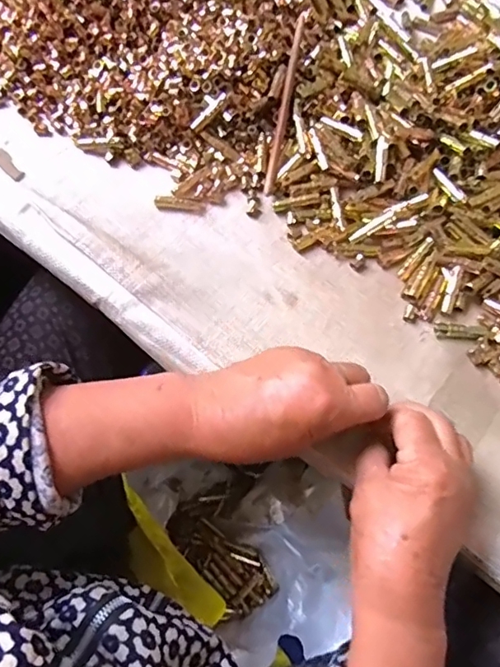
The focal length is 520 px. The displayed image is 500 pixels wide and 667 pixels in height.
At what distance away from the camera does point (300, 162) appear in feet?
1.472

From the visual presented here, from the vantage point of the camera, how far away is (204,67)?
1.524 feet

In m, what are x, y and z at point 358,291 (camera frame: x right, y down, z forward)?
(0.087, -0.034, 0.420)

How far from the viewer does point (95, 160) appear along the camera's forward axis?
1.511ft

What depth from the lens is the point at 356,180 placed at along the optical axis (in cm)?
44.0

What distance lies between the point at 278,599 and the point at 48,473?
1.272 ft

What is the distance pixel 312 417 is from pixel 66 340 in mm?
263

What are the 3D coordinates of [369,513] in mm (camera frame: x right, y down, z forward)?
(69, 104, 302)

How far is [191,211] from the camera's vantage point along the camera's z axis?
17.42 inches

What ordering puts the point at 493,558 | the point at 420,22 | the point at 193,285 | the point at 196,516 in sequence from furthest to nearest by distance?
the point at 196,516
the point at 420,22
the point at 193,285
the point at 493,558

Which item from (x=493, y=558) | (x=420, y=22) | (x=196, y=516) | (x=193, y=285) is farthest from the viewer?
(x=196, y=516)

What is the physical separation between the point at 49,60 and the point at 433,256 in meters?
0.385

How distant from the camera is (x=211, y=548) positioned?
61.7 centimetres

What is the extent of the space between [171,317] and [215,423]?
12.2cm

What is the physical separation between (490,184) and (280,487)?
0.407 m

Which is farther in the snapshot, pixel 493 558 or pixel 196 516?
pixel 196 516

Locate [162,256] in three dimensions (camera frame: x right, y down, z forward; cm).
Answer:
(-7.0, -6.2, 42.0)

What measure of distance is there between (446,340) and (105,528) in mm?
530

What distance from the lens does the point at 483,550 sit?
0.347m

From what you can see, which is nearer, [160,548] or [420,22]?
[160,548]

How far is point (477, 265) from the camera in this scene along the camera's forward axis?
0.411 m

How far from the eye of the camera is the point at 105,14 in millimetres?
485

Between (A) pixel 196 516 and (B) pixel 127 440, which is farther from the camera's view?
(A) pixel 196 516
